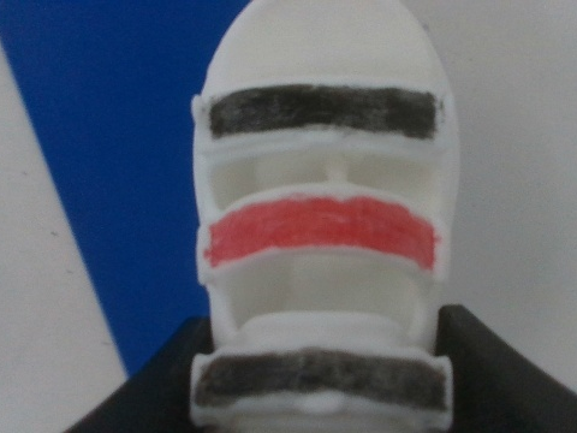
Q1. The shoe at (322, 217) is it farther from camera than the surface at (19, 264)? Return a boolean.
A1. false

Q2. the depth at the surface at (360, 261) (mm)?
A2. 92 mm

Q3. From the camera, how far is the surface at (483, 343) (mm)?
A3. 98 mm

Q4. So how far away from us is the surface at (156, 66) in this picture (mm)?
A4. 157 mm

Q5. If I drew a straight line from the shoe at (322, 217) to the surface at (156, 66), how long would it be (mm)?
A5. 90 mm

Q6. At what distance from the camera does the surface at (11, 336) appear (mm)?
A6. 183 mm

